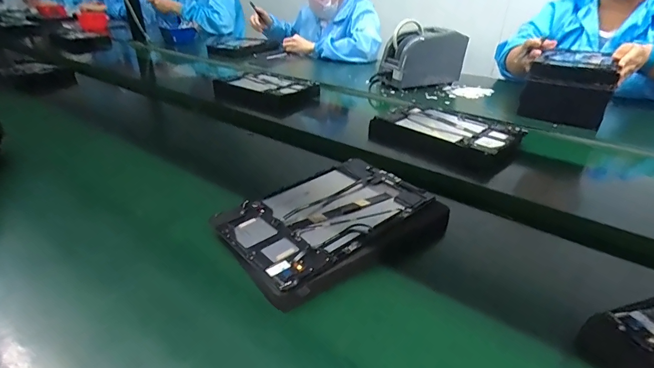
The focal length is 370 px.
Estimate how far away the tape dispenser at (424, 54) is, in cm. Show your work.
Opposite edges: (369, 88), (469, 38)
True size ~ 30.9 cm
Size in the image = sqrt((469 - 369)**2 + (88 - 38)**2) = 112 px
Depth = focal length * true size / size in the image = 370 * 30.9 / 112 = 102.1 cm
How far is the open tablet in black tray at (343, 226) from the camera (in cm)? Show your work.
Opposite edges: (246, 273), (423, 189)
True size ~ 23.7 cm
Size in the image = sqrt((423 - 246)**2 + (273 - 189)**2) = 196 px
Depth = focal length * true size / size in the image = 370 * 23.7 / 196 = 44.7 cm
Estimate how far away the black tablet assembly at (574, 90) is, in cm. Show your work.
Opposite edges: (526, 76), (612, 94)
True size ~ 19.9 cm
Size in the image = sqrt((612 - 526)**2 + (94 - 76)**2) = 88 px
Depth = focal length * true size / size in the image = 370 * 19.9 / 88 = 83.7 cm
